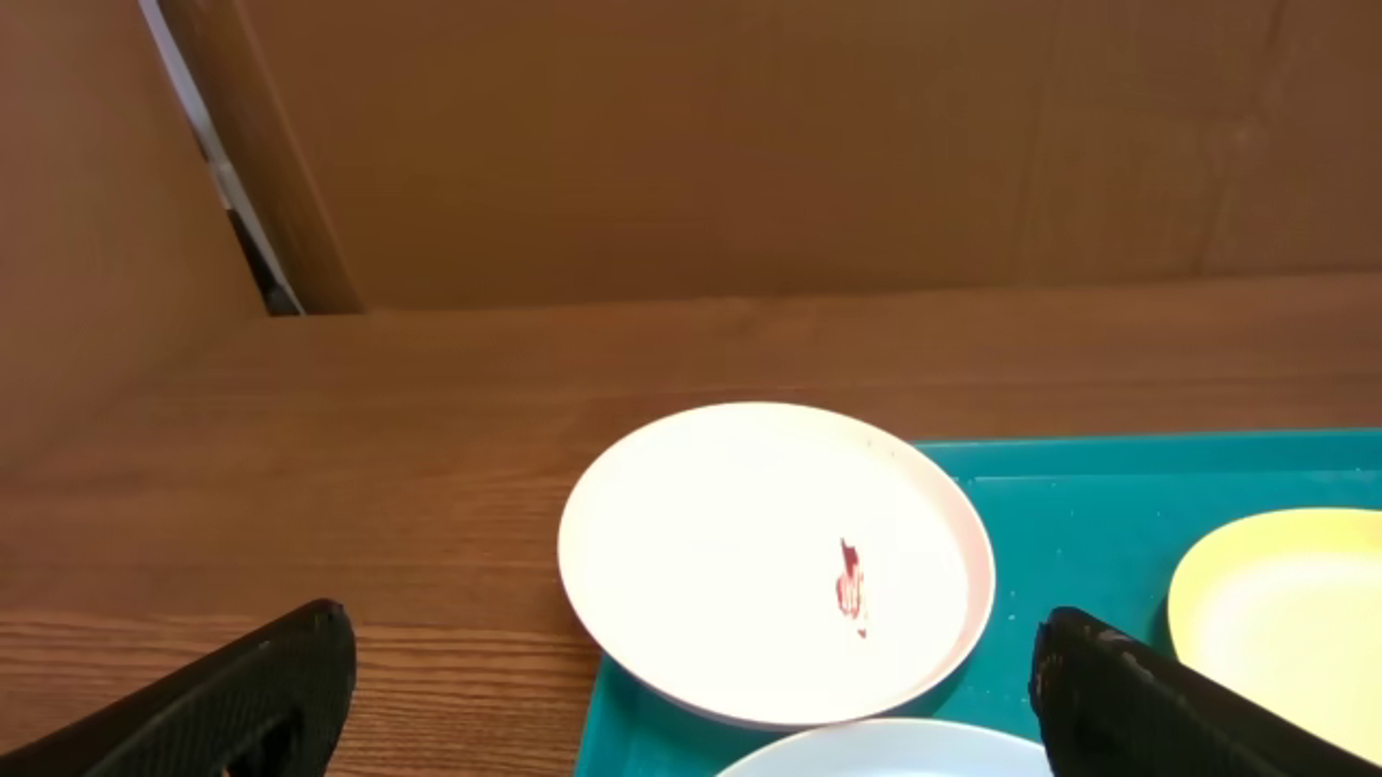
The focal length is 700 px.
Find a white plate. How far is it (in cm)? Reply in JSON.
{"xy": [726, 508], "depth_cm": 34.3}
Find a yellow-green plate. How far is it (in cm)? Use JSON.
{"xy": [1275, 607], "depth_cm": 27.8}
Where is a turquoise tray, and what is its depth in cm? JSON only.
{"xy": [1095, 506], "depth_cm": 34.4}
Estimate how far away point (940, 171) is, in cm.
54.7
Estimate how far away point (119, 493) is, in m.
0.442
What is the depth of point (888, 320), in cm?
54.8
